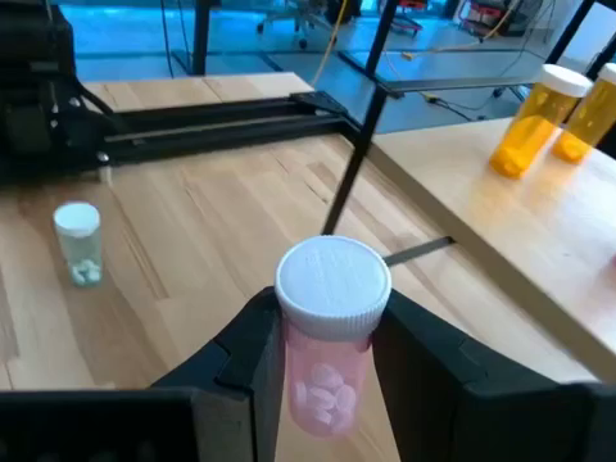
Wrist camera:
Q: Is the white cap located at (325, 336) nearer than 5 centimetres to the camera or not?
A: no
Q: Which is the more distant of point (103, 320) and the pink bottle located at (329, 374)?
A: point (103, 320)
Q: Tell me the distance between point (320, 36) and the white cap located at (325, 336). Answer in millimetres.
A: about 3796 millimetres
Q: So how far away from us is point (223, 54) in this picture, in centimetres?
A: about 282.2 centimetres
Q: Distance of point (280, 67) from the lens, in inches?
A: about 113.5 inches
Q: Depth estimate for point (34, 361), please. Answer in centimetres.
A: about 25.2 centimetres
